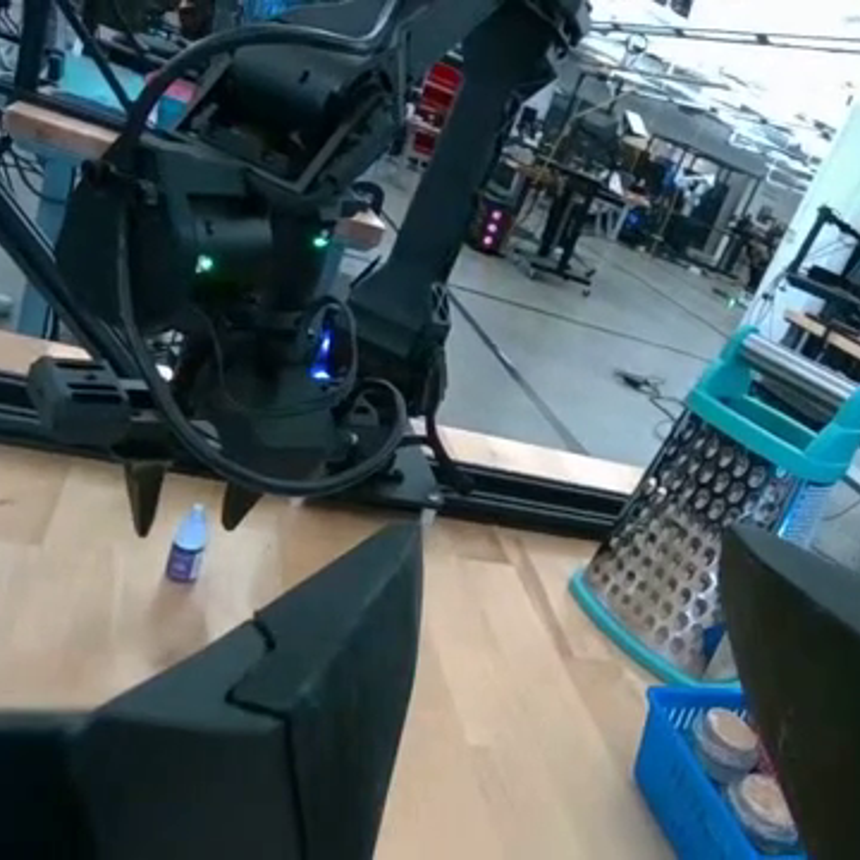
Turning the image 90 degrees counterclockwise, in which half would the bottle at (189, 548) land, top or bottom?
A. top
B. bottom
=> B
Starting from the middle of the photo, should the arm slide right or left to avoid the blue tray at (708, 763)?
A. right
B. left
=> B
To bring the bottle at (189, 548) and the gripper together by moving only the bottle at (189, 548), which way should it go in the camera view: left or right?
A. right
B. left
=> A
